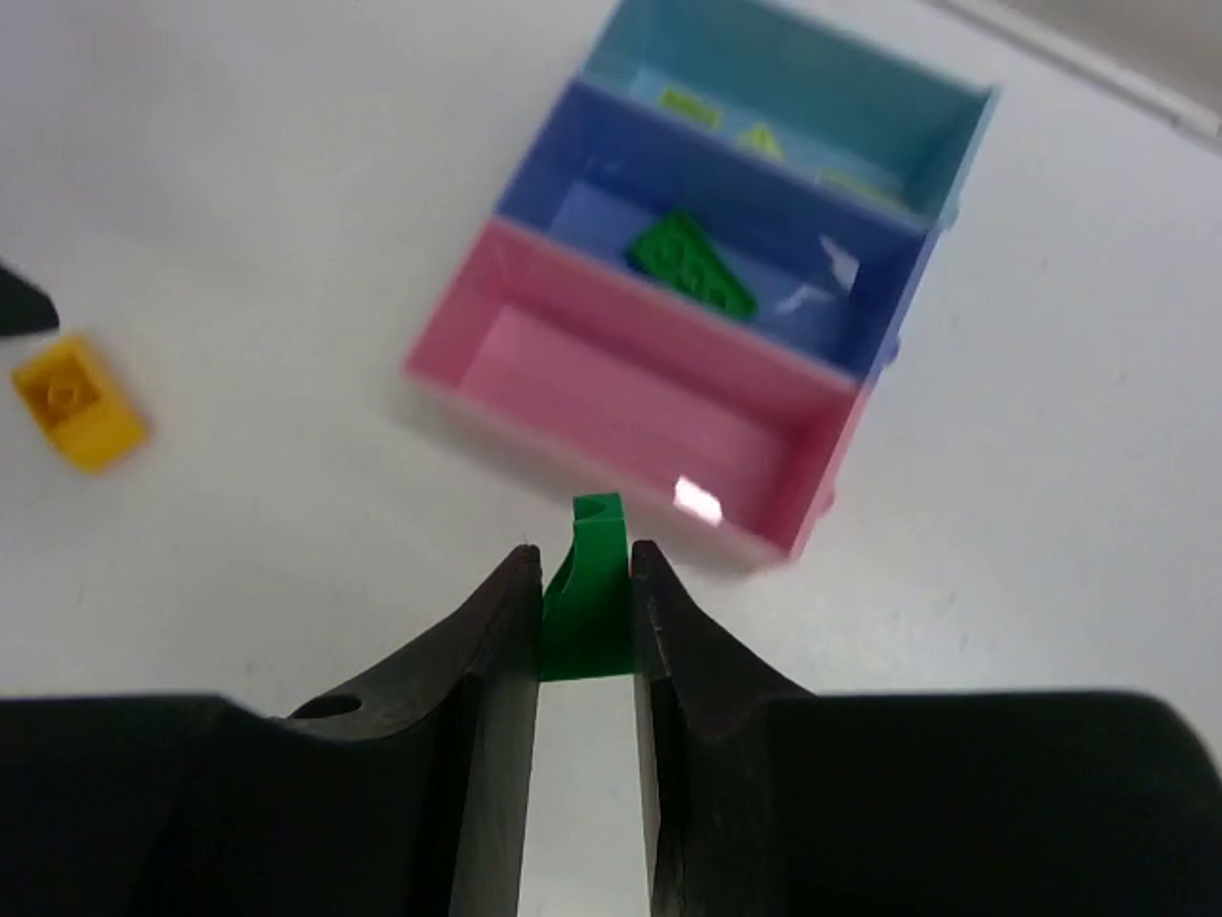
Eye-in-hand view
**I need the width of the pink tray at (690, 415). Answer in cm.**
7.8 centimetres

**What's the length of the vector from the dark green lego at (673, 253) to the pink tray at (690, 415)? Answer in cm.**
7.9 centimetres

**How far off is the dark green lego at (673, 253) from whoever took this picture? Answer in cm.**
36.2 centimetres

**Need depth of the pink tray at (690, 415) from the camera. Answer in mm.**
356 millimetres

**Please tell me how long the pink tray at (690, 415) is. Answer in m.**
0.167 metres

